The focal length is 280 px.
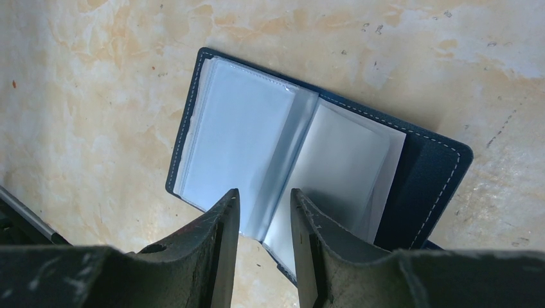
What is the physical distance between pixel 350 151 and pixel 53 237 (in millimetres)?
329

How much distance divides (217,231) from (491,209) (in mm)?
124

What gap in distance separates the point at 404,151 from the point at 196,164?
0.12 m

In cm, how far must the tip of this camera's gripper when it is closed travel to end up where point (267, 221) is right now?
2.3

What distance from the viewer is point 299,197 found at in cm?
12.7

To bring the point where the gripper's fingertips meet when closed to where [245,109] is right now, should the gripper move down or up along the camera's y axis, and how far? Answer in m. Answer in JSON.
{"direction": "up", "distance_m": 0.047}

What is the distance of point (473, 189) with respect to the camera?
0.419 feet

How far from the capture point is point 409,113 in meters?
0.13

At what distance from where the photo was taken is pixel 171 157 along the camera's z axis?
7.67 inches

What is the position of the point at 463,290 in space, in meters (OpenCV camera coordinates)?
(0.021, 0.015, 0.031)

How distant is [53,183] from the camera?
0.28 meters

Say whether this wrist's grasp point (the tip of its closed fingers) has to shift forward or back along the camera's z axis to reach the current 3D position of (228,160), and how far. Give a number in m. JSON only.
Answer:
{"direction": "forward", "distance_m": 0.019}

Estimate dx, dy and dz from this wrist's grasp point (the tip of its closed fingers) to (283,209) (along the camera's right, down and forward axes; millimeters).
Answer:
(10, 10, 9)

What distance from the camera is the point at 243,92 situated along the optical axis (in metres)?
0.16

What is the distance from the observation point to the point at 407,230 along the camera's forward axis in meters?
0.13

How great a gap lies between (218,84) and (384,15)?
94mm

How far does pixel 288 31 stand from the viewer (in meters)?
0.15

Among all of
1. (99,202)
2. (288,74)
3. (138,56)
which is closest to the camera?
(288,74)

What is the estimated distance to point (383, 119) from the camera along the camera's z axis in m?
0.13

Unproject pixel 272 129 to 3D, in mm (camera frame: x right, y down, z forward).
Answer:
(0, -15, 153)

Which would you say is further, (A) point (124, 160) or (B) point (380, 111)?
(A) point (124, 160)

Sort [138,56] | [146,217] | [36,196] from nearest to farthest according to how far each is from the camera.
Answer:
[138,56]
[146,217]
[36,196]

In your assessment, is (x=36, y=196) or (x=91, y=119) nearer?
(x=91, y=119)

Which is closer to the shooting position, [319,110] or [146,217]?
[319,110]

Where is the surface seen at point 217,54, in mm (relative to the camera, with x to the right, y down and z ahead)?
(-34, -63, 173)

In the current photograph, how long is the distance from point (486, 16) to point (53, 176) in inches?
14.17

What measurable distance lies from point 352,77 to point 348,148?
3.7cm
